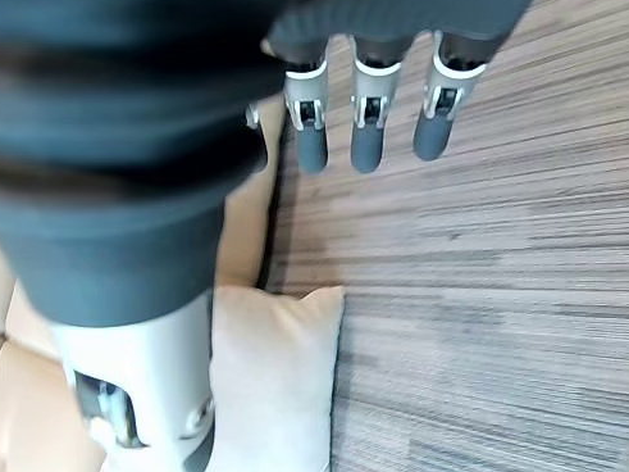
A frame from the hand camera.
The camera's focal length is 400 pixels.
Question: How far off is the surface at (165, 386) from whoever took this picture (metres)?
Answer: 0.075 metres

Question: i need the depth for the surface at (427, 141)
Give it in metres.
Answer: 0.175 metres

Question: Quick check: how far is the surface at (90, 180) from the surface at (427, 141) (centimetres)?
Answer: 15.1 centimetres

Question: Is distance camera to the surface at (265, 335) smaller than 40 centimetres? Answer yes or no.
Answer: no

